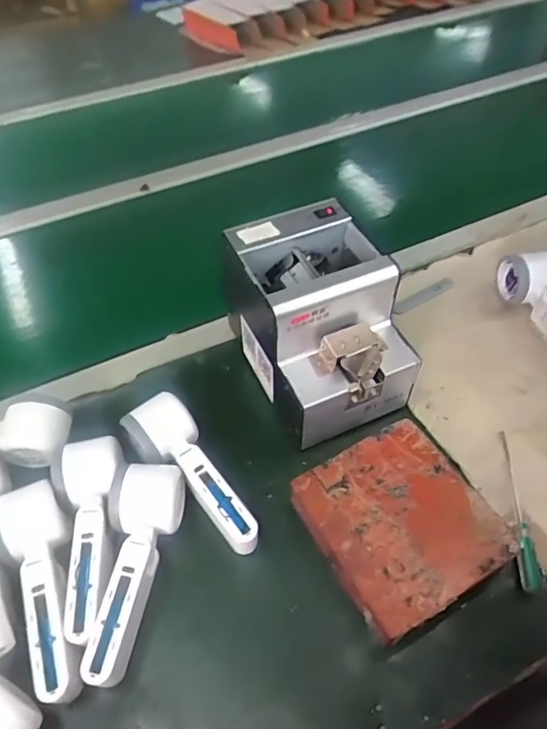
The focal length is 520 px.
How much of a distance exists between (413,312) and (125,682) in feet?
1.55

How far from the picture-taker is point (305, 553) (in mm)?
453

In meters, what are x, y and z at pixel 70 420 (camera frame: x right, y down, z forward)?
(-0.191, 0.053, 0.491)

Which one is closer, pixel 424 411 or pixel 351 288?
pixel 351 288

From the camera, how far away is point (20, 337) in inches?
44.58

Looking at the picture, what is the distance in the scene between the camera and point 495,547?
0.41 m

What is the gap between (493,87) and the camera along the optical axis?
3.280ft

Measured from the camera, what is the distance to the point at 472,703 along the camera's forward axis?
1.242 feet

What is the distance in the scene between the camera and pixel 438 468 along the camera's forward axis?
0.45m

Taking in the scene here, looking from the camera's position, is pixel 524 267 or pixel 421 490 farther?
pixel 524 267

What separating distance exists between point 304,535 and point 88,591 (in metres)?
0.18

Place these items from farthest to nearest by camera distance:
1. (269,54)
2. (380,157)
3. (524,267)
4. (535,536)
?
(269,54), (380,157), (524,267), (535,536)

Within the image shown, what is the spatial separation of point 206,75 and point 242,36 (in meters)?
0.17

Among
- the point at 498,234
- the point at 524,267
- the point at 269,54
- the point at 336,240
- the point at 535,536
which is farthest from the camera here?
the point at 269,54

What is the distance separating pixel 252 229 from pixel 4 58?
1.34 meters

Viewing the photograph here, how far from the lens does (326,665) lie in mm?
402

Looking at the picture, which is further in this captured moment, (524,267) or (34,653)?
(524,267)

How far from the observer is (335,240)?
513mm

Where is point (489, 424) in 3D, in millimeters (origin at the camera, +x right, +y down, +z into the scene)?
(219, 61, 530)

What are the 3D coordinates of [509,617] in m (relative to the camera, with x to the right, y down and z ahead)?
(0.186, 0.200, 0.412)

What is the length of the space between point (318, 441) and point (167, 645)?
0.22m

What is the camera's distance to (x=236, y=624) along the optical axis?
421mm

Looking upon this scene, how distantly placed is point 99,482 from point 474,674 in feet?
1.09
